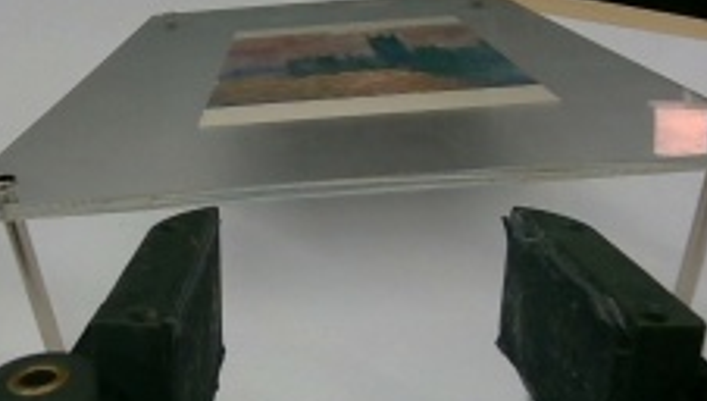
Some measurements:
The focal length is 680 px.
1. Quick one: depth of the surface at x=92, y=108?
27 cm
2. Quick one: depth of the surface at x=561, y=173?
19 cm
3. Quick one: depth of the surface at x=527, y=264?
9 cm
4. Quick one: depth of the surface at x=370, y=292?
25 cm
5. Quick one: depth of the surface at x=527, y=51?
31 cm
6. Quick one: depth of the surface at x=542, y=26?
36 cm
